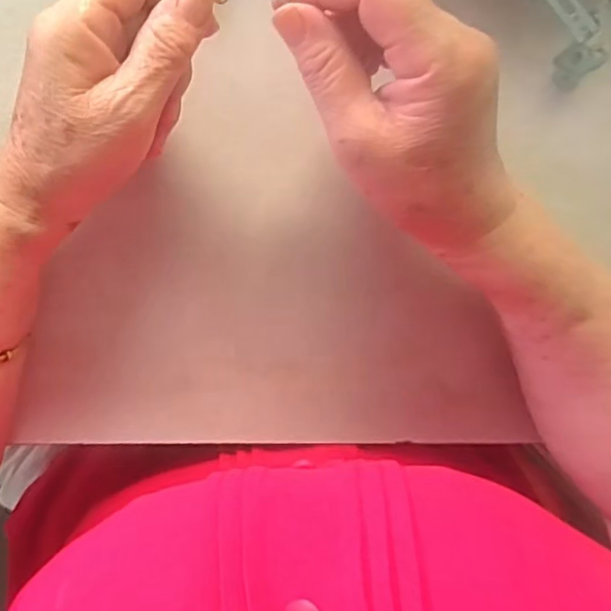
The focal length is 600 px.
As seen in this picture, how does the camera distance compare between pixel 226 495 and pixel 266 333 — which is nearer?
pixel 226 495

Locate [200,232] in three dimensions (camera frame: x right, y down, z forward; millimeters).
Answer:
(-62, -44, 338)

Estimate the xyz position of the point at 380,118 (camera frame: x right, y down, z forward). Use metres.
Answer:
(0.030, -0.079, 0.245)

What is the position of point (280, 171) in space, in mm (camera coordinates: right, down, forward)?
(-16, -79, 340)

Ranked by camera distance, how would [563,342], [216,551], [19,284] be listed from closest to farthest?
[216,551] → [19,284] → [563,342]

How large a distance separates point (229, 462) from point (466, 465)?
5.71 inches

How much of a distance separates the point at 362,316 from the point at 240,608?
176 millimetres

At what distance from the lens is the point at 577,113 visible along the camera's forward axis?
0.354m

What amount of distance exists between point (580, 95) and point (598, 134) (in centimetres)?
2.5

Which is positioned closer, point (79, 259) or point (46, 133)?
point (46, 133)

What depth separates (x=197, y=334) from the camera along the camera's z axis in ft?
1.142

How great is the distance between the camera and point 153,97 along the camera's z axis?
0.239m

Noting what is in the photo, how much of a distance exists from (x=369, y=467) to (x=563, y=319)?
0.370ft

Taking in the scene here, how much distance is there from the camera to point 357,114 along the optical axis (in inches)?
9.67

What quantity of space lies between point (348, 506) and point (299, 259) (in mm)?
142

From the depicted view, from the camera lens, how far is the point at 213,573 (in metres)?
0.229

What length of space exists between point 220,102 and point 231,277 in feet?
0.329

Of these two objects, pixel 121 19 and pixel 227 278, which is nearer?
pixel 121 19

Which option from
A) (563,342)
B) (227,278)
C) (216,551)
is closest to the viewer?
(216,551)

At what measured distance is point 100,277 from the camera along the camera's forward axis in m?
0.328

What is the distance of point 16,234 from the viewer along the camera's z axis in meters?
0.258

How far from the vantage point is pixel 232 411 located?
361mm

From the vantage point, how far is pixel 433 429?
0.378 m
